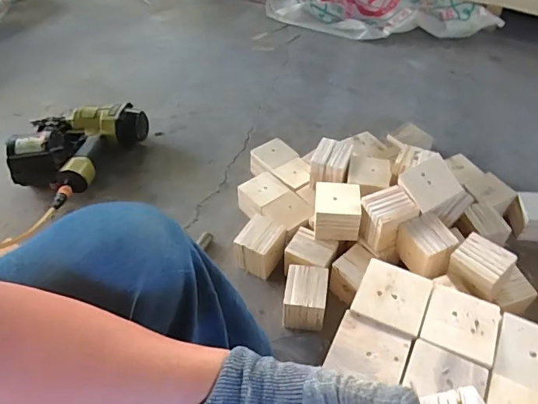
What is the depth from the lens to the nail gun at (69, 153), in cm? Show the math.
Opposite edges: (8, 169), (149, 131)
True size across the view ≈ 37.9 cm
Apparent size = √((149 - 8)² + (169 - 131)²) = 146 px
Focal length ≈ 450 px
Distance from the camera = focal length × true size / apparent size = 450 × 37.9 / 146 = 116.8 cm
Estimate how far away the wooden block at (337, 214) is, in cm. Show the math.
Opposite edges: (337, 183), (337, 241)
True size across the view ≈ 12.2 cm
Apparent size = 241 - 183 = 58 px
Distance from the camera = focal length × true size / apparent size = 450 × 12.2 / 58 = 94.7 cm
